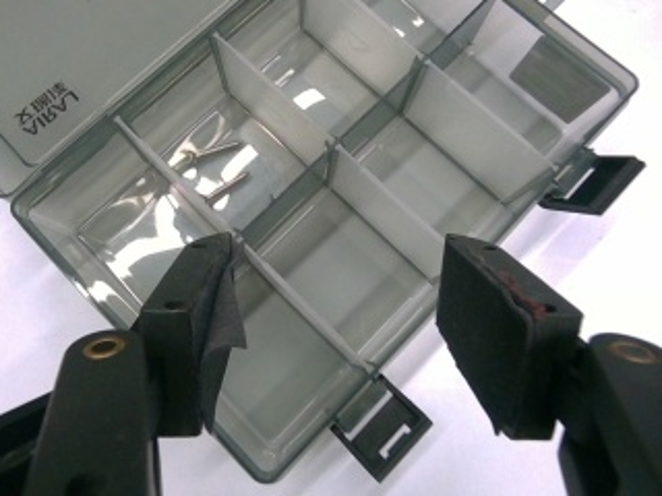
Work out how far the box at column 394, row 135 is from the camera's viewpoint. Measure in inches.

Roughly 8.2 in.

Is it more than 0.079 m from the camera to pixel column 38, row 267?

Yes.

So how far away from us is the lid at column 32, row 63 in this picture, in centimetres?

Roughly 19.0 cm from the viewpoint.

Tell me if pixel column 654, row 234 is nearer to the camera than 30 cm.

Yes.

